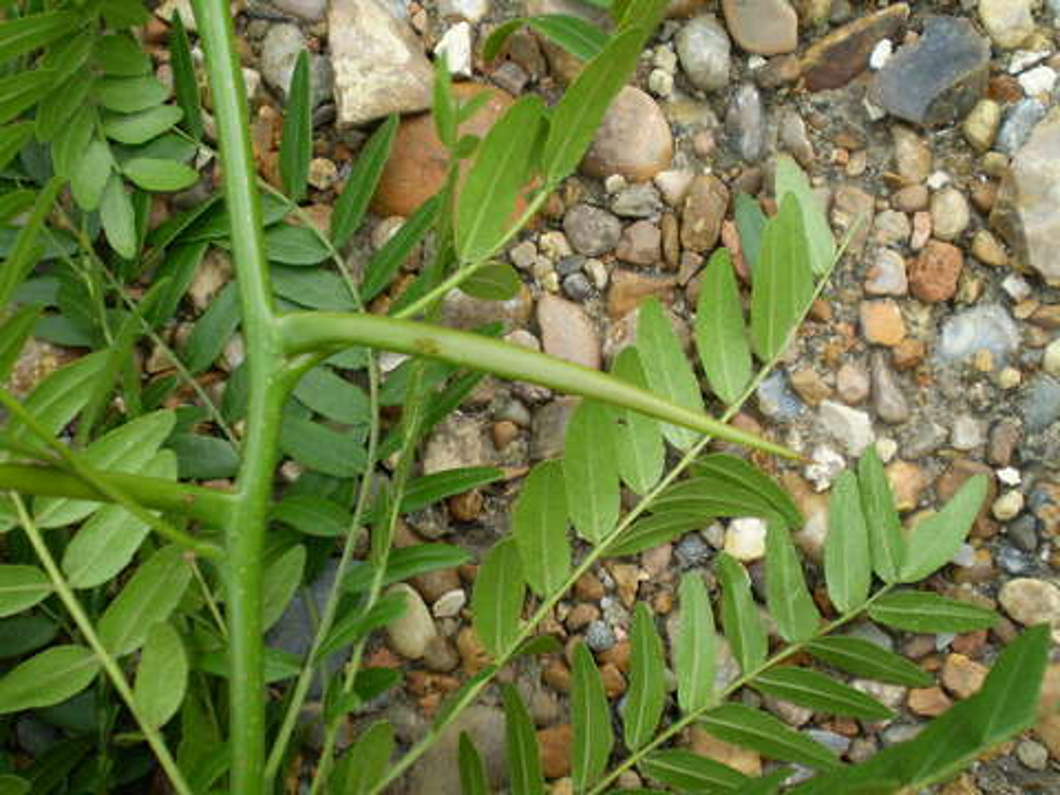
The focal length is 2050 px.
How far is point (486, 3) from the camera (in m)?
0.440
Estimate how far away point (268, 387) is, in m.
0.329
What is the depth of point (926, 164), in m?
0.439
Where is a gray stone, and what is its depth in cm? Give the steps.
Pixel: (935, 73)
Edges: (888, 111), (983, 38)
Apparent size = sqrt((983 - 888)^2 + (111 - 38)^2) = 120 px
Actual size: about 2.5 cm
Depth = focal length * actual size / apparent size = 2050 * 2.5 / 120 = 42.7 cm
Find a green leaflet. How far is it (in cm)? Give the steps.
Pixel: (780, 281)
Edges: (769, 361), (793, 197)
Apparent size = sqrt((793 - 769)^2 + (361 - 197)^2) = 166 px
Actual size: about 3.1 cm
Depth = focal length * actual size / apparent size = 2050 * 3.1 / 166 = 38.3 cm
